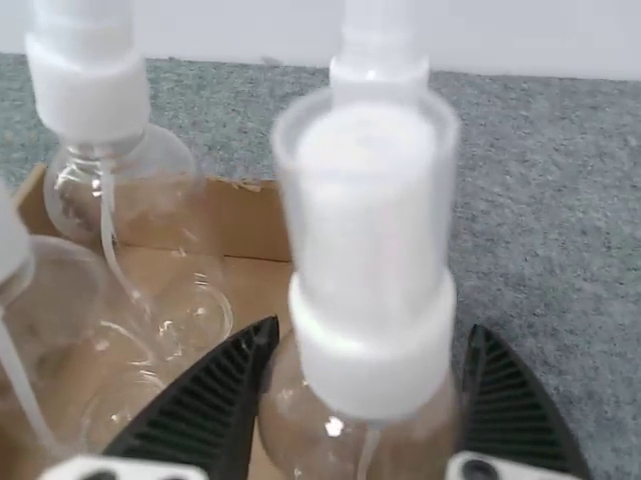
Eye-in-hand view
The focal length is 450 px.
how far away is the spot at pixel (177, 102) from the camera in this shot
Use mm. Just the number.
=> 305
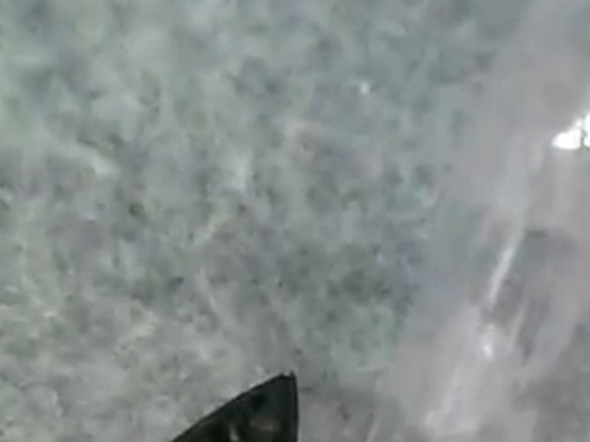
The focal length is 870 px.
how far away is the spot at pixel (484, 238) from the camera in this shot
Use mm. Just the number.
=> 118
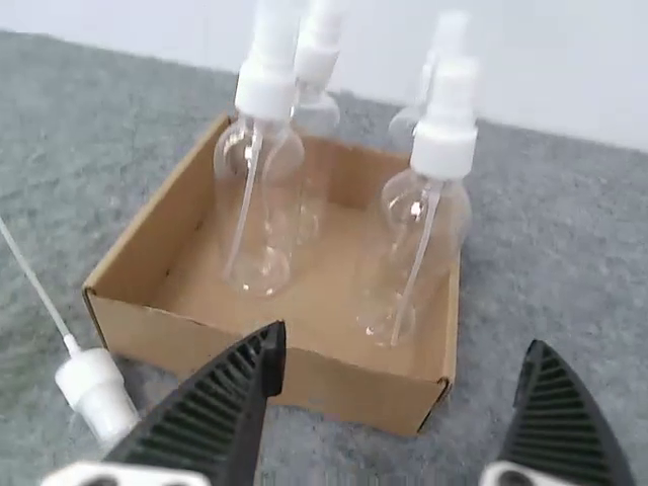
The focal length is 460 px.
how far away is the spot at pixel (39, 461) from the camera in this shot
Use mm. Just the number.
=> 188
